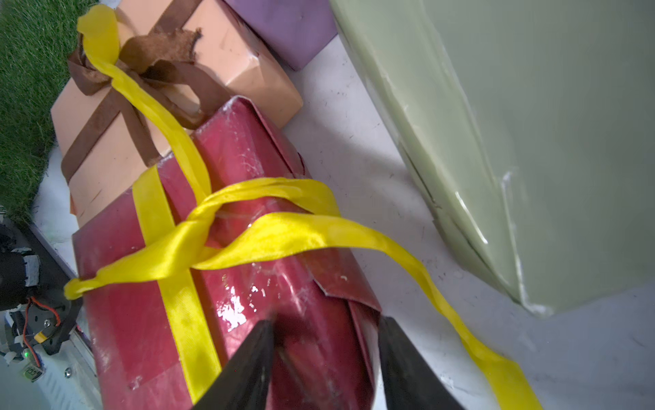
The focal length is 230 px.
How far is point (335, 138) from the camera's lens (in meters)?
0.17

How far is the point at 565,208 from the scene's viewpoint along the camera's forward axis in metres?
0.07

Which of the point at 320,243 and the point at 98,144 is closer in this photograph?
the point at 320,243

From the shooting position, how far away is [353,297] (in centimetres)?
9.8

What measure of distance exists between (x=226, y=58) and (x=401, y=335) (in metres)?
0.15

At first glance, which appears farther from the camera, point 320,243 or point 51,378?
point 51,378

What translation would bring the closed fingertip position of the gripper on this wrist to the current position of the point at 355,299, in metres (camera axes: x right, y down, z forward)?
(0.013, -0.011, 0.003)

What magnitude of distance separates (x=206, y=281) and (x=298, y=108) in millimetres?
127

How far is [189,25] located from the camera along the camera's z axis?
0.13 metres

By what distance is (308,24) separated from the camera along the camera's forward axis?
152mm

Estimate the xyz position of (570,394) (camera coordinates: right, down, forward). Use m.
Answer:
(0.124, 0.091, 0.115)

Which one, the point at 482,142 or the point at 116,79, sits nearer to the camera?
the point at 482,142

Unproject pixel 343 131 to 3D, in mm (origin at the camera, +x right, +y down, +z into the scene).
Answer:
(14, -47, 167)

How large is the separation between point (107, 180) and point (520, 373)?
0.27 meters

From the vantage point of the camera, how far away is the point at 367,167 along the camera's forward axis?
159 millimetres

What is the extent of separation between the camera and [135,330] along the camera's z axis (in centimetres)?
11.4

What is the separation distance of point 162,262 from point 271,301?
0.05 meters

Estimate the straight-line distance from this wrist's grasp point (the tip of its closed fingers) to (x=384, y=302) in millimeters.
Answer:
66

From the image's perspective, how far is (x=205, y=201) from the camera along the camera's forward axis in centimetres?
9.7

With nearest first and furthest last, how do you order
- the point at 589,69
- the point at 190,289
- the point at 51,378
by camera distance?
the point at 589,69, the point at 190,289, the point at 51,378

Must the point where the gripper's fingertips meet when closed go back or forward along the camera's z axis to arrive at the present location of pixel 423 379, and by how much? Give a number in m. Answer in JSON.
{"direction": "back", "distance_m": 0.032}

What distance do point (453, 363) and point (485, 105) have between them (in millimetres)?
131

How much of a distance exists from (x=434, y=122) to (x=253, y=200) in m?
0.08

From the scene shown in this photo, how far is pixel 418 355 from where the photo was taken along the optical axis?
0.238 feet

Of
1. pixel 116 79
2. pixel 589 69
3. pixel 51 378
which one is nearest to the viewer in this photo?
pixel 589 69

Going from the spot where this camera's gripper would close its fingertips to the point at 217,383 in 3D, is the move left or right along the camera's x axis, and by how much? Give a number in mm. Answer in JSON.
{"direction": "left", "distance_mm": 30}

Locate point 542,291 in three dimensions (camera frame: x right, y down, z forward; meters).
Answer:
(0.065, 0.025, 0.068)
